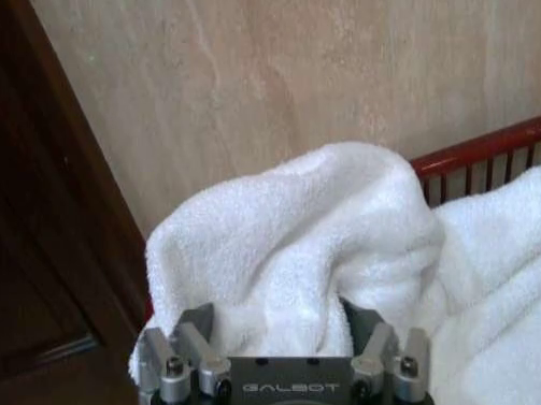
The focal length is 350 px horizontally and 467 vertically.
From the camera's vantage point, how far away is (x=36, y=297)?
46.8 cm

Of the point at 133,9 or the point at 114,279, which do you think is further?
the point at 114,279

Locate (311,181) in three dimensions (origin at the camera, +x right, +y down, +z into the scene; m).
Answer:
(0.023, -0.009, 0.194)

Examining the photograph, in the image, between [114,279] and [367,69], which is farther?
[114,279]

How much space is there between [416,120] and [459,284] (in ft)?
0.34

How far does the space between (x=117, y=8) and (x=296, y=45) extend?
4.87 inches

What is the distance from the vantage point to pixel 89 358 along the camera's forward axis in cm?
52.9

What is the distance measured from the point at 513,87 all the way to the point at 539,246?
0.10 metres

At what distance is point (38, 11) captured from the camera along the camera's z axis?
0.733ft

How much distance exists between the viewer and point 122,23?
23.3 cm

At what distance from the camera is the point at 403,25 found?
25.1 cm

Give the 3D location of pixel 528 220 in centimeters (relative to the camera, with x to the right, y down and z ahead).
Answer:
(17.2, 0.9, 23.4)

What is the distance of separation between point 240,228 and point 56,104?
0.498ft

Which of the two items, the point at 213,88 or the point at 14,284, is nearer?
the point at 213,88

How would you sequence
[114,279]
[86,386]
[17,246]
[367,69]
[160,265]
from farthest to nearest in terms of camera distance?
[86,386] → [17,246] → [114,279] → [367,69] → [160,265]

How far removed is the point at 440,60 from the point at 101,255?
0.30 m

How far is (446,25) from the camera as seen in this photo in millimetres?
253

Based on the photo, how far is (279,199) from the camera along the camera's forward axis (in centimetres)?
19.3

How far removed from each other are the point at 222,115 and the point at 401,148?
0.495 ft

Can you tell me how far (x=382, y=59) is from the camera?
0.26 meters

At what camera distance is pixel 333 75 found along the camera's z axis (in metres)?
0.26

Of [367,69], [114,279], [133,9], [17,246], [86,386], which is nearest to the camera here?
[133,9]

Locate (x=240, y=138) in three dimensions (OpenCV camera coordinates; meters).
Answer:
(-0.024, -0.039, 0.277)
